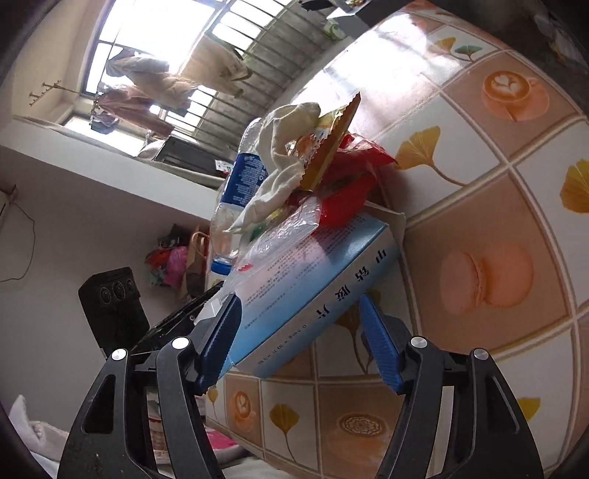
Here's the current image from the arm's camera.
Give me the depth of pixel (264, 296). 163 mm
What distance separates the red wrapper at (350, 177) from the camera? 174 mm
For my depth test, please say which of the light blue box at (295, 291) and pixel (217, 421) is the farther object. pixel (217, 421)
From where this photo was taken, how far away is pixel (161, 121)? 1517 mm
